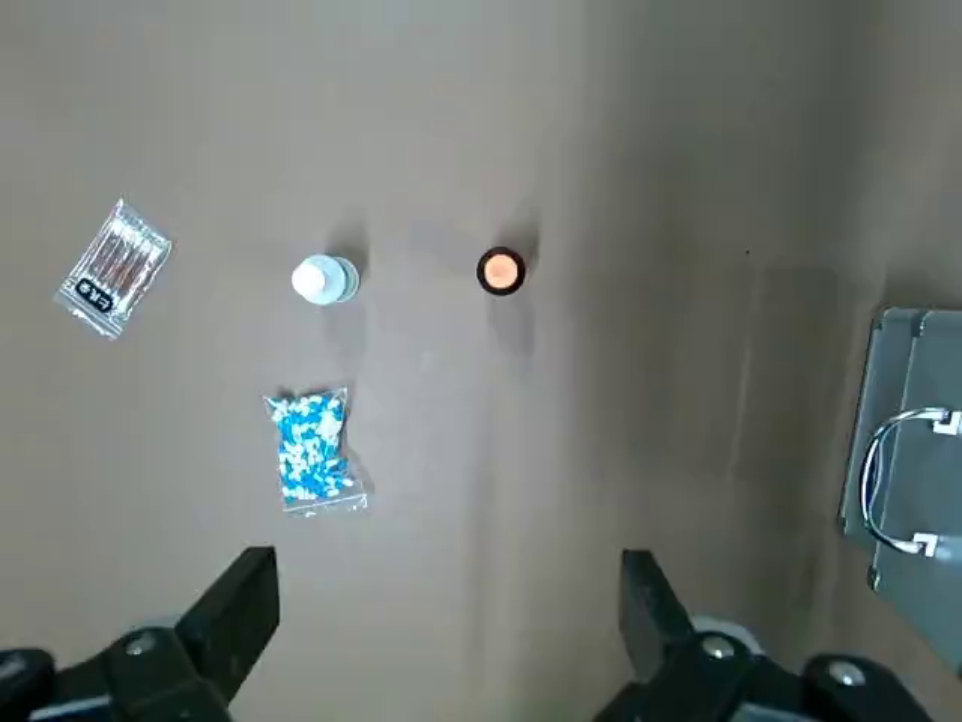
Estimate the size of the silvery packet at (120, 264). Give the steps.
True span ≈ 12.8 cm
Endpoints: (83, 321), (148, 224)
Span in the image = √((148 − 83)² + (321 − 224)²) = 117 px
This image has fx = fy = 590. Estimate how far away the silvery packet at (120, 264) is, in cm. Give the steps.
Depth = focal length × true span ÷ span in the image = 590 × 12.8 ÷ 117 = 64.5 cm
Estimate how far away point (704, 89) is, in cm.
56.9
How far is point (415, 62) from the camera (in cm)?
57.0
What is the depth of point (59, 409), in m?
0.633
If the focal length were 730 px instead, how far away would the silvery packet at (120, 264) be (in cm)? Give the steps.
Depth = focal length × true span ÷ span in the image = 730 × 12.8 ÷ 117 = 79.9 cm
